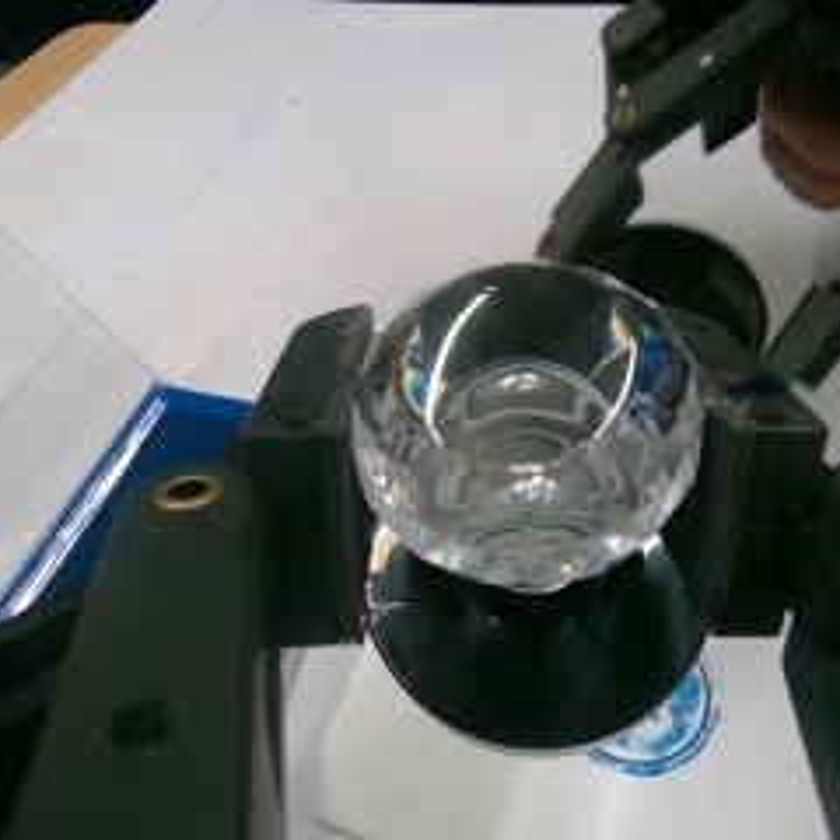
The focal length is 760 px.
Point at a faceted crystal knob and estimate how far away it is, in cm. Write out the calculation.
Position in the image: (530, 379)
Edge pixels: (355, 401), (698, 450)
Size in the image = sqrt((698 - 355)^2 + (450 - 401)^2) = 346 px
Real size ≈ 4.1 cm
Depth = focal length * real size / size in the image = 760 * 4.1 / 346 = 9.0 cm
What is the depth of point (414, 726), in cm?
20.2
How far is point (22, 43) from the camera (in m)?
1.14
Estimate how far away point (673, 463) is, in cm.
8.8
